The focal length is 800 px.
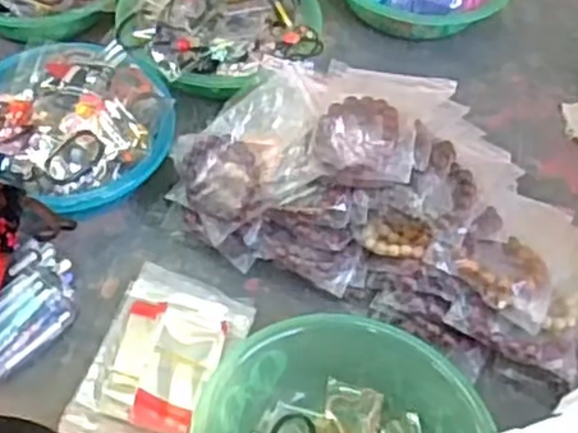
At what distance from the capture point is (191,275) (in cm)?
78.9

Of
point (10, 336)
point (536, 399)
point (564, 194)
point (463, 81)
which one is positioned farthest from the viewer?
point (463, 81)

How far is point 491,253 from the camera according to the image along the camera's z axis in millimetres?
736

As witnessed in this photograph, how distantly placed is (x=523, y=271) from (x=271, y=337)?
0.231 metres

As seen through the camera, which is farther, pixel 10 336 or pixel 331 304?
pixel 331 304

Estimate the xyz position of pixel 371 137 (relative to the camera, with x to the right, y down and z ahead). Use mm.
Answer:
(73, -72, 726)

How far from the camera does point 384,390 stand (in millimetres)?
735

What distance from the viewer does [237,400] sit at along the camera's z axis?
2.228ft

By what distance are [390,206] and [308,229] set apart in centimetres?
8.0

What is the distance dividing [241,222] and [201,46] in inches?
9.00

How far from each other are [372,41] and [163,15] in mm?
291

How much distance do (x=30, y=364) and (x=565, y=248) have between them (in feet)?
1.709

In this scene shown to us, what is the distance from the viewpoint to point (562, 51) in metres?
1.067

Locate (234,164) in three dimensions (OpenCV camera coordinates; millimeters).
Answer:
(-54, -51, 777)

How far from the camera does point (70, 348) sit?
730 millimetres

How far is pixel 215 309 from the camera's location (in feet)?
2.462

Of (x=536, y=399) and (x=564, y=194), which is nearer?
(x=536, y=399)

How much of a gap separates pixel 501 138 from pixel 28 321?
56.4cm

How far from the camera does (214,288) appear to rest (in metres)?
0.788

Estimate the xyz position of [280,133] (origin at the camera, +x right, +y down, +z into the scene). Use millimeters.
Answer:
(-9, -81, 776)

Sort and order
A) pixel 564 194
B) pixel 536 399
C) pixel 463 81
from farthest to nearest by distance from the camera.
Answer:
1. pixel 463 81
2. pixel 564 194
3. pixel 536 399

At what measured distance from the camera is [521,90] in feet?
3.294
